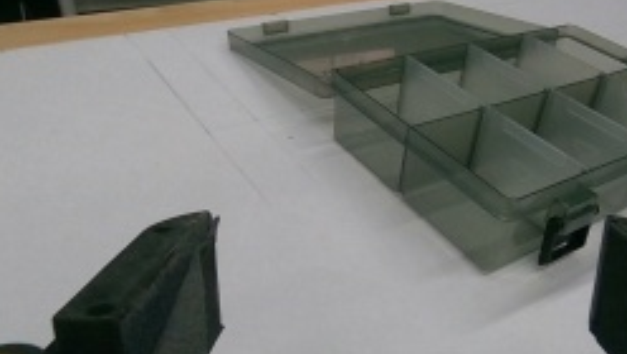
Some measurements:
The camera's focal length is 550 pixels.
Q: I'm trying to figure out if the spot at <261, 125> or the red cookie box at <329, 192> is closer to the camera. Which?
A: not in frame
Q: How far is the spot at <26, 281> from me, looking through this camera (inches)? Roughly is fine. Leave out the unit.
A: 9
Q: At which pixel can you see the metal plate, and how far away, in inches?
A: not in view
